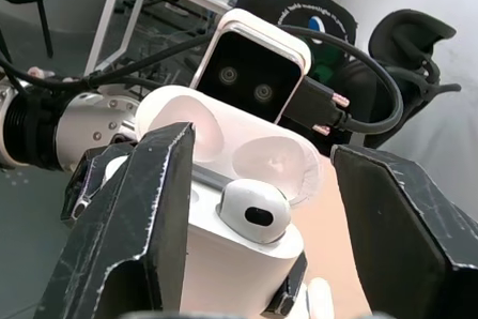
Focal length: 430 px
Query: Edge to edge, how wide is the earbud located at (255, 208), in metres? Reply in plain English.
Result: The earbud located at (255, 208) measures 0.019 metres across.
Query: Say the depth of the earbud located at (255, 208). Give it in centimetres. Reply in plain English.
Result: Seen from the camera, the earbud located at (255, 208) lies at a depth of 11.2 centimetres.
